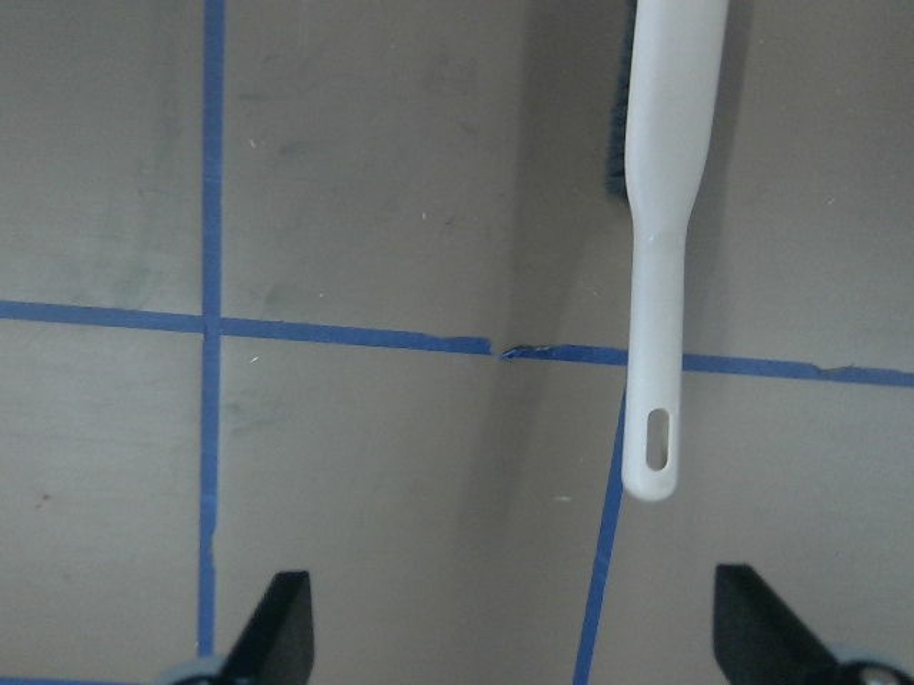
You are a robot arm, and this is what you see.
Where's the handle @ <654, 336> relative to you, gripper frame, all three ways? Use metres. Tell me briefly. The move is 0.077 m to the right, 0.046 m up and 0.154 m forward.
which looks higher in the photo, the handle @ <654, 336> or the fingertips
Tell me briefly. In the photo, the handle @ <654, 336> appears higher than the fingertips.
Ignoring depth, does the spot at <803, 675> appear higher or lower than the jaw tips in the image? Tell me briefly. In the image, the spot at <803, 675> appears lower than the jaw tips.
